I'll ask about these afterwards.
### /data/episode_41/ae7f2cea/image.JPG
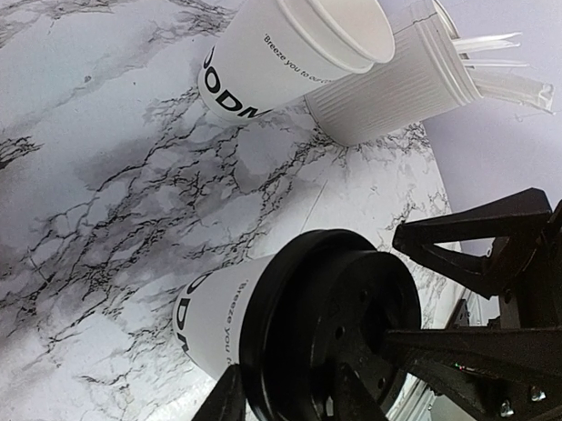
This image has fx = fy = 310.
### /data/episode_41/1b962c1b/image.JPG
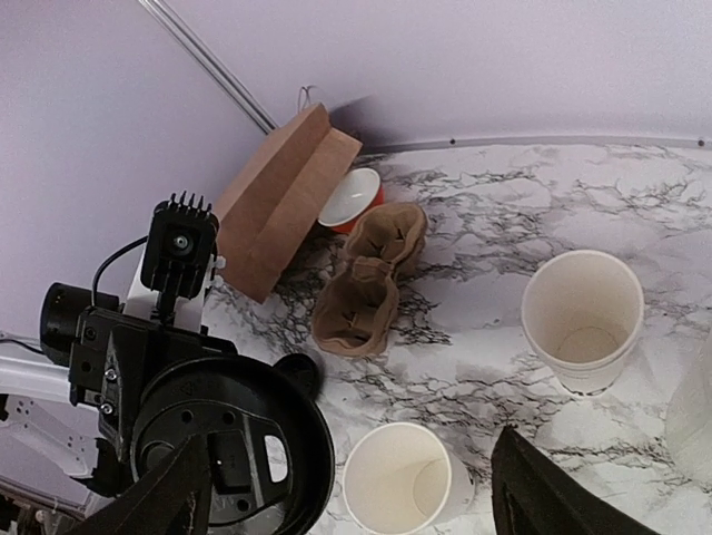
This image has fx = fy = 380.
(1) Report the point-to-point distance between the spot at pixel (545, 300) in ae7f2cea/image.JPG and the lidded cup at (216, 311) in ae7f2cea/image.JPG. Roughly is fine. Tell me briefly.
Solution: Roughly 152 mm.
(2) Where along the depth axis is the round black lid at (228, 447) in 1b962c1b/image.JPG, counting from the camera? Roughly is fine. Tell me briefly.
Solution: Close to 127 mm.
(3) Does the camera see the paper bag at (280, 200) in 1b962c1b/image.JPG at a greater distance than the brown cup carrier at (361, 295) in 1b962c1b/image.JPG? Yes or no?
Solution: yes
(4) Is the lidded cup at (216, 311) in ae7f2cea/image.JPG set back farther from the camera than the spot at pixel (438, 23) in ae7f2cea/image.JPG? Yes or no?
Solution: no
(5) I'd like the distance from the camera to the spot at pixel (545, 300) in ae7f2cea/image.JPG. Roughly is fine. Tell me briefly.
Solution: I'd estimate 105 mm.
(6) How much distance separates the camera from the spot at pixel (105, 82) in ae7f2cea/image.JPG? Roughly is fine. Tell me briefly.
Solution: About 171 mm.
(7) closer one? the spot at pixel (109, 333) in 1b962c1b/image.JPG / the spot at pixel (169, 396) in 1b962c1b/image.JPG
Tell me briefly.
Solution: The spot at pixel (169, 396) in 1b962c1b/image.JPG is in front.
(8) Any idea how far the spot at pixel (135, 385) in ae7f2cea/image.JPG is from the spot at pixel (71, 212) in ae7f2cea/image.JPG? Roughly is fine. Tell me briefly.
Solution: Around 108 mm, point to point.
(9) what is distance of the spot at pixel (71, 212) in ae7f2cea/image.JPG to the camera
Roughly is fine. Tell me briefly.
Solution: About 147 mm from the camera.
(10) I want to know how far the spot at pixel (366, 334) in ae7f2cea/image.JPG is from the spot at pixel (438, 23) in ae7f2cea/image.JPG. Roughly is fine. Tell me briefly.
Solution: Best guess: 226 mm.
